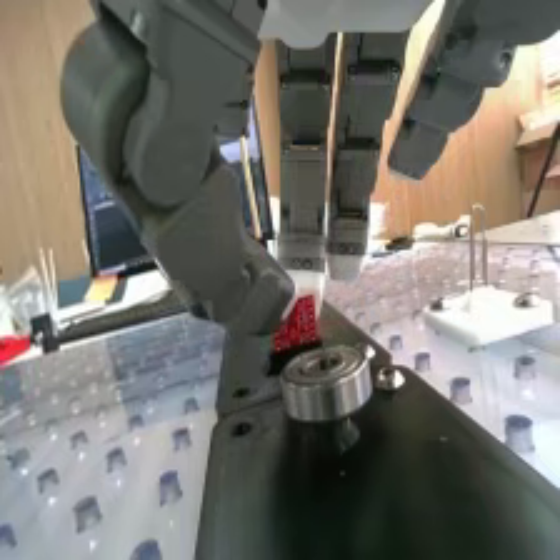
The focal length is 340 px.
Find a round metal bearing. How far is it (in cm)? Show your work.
Pixel: (331, 383)
Edges: (282, 392), (368, 377)
Span in pixels = √((368 - 282)² + (392 - 377)²) = 87 px
Physical span ≈ 2.2 cm
Distance = focal length × physical span / span in pixels = 340 × 2.2 / 87 = 8.6 cm
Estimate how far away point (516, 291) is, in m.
0.186
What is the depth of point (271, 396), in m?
0.126
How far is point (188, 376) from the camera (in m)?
0.191
